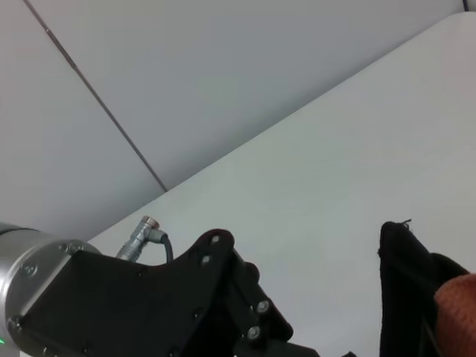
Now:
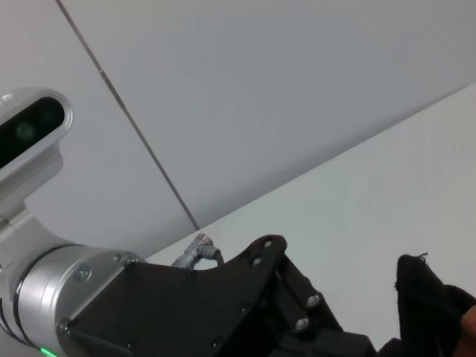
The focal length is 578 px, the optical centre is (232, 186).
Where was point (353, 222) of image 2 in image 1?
[322, 174]
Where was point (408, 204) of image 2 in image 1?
[377, 152]
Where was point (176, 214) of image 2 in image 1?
[141, 176]
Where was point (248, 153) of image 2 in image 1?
[212, 108]
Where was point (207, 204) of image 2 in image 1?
[173, 163]
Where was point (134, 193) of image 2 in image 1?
[95, 157]
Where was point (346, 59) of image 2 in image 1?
[308, 3]
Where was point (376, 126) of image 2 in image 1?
[343, 72]
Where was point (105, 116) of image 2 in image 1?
[56, 77]
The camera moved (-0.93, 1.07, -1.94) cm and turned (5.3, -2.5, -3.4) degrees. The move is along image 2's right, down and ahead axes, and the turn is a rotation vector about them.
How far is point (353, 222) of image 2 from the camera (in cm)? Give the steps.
Match in image 1: (322, 174)
Lens distortion: small
Corrected for the turn = (322, 174) rotated by (-5.3, 2.5, 3.4) degrees = (347, 234)
Disparity in y = 234 - 222 = 12 px
Pixels from centre = 234 - 186 = 48 px
Depth = (focal length * move down - pixels from centre * move ahead) / disparity = (578 * 1.07 - 48 * (-1.94)) / 12 = (618.46 - (-93.12)) / 12 = 711.58 / 12 = 59.3 cm
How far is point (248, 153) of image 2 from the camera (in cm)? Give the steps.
Match in image 1: (212, 108)
Lens distortion: small
Corrected for the turn = (212, 108) rotated by (-5.3, 2.5, 3.4) degrees = (240, 162)
Disparity in y = 162 - 153 = 9 px, too small to triangulate
Estimated depth ~ 66.4 cm
